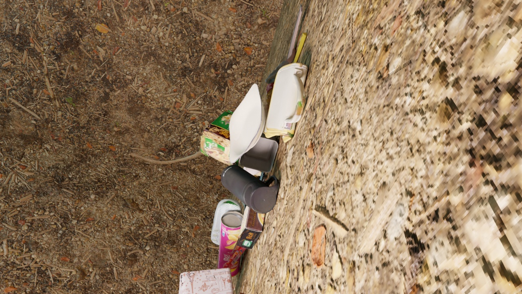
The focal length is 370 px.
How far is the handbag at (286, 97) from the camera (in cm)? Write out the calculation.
Edge pixels: (300, 62), (283, 141)
Physical size across the view ≈ 17.1 cm
Size in pixels = √((300 - 283)² + (141 - 62)²) = 81 px
Distance from the camera = focal length · physical size / size in pixels = 370 · 17.1 / 81 = 78.1 cm
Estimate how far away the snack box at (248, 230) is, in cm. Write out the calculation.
Edge pixels: (253, 210), (244, 248)
Physical size across the view ≈ 9.9 cm
Size in pixels = √((253 - 244)² + (248 - 210)²) = 39 px
Distance from the camera = focal length · physical size / size in pixels = 370 · 9.9 / 39 = 93.9 cm
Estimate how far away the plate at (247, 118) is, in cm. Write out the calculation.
Edge pixels: (255, 83), (230, 163)
Physical size across the view ≈ 20.1 cm
Size in pixels = √((255 - 230)² + (163 - 83)²) = 84 px
Distance from the camera = focal length · physical size / size in pixels = 370 · 20.1 / 84 = 88.5 cm
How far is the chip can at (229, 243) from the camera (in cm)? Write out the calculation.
Edge pixels: (236, 211), (231, 276)
Physical size across the view ≈ 19.5 cm
Size in pixels = √((236 - 231)² + (276 - 211)²) = 65 px
Distance from the camera = focal length · physical size / size in pixels = 370 · 19.5 / 65 = 111.0 cm
